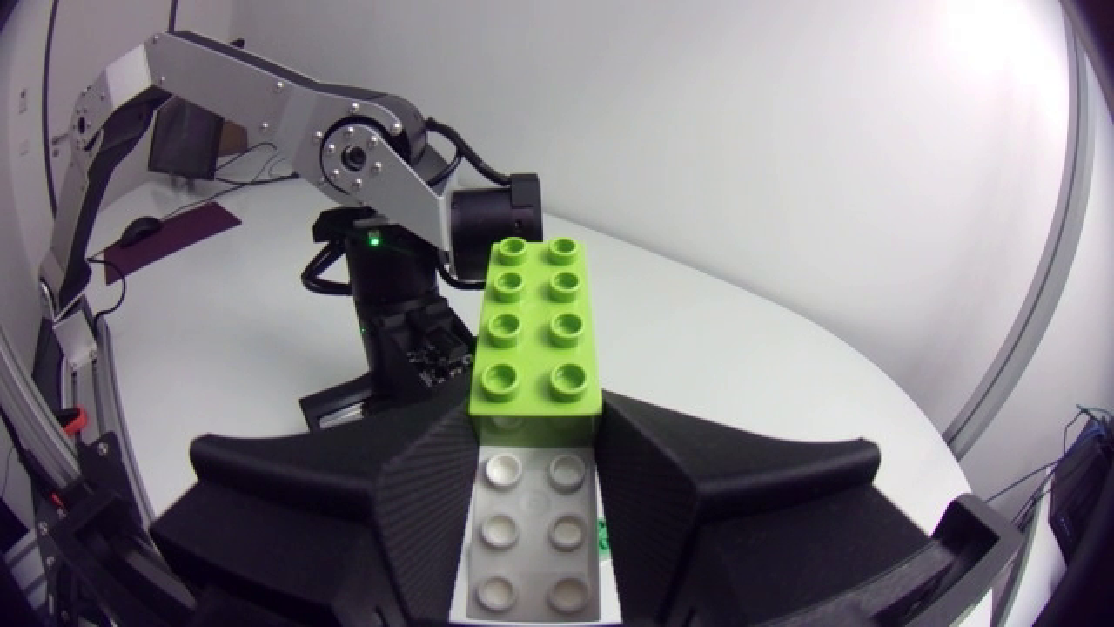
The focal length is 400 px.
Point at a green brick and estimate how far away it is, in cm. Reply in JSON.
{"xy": [535, 399], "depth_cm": 9.6}
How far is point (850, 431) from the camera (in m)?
0.390
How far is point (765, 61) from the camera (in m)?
0.526
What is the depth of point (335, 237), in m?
0.210
